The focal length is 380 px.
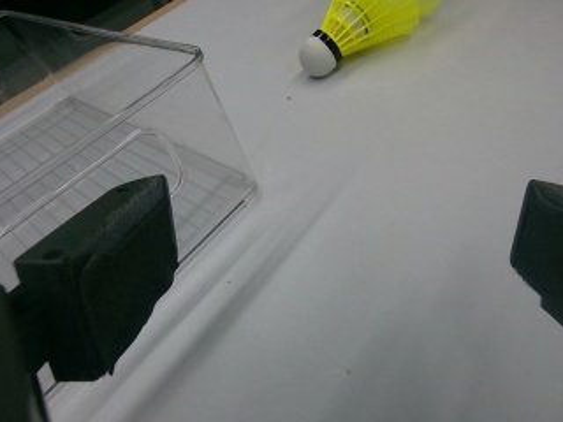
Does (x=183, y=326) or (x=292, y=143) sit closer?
(x=183, y=326)

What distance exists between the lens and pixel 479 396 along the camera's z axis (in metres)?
0.114

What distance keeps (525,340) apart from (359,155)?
11.8cm

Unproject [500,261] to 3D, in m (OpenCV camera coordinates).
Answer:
(0.086, 0.020, 0.142)

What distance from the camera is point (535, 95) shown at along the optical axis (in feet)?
0.646

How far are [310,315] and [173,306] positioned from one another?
0.063 m

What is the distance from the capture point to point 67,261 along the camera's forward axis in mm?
66

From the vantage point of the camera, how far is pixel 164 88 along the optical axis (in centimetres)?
14.3

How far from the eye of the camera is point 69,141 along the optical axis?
0.304m

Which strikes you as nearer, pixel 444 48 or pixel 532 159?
pixel 532 159

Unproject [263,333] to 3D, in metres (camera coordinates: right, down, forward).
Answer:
(-0.007, 0.048, 0.152)

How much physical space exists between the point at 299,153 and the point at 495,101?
11.4cm

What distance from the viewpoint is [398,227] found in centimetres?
16.6

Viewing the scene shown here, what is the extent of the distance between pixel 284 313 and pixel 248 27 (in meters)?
0.305

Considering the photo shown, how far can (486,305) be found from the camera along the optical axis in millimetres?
132

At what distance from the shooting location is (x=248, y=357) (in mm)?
146

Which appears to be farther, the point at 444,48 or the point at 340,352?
the point at 444,48

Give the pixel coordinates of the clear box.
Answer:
(76, 148)
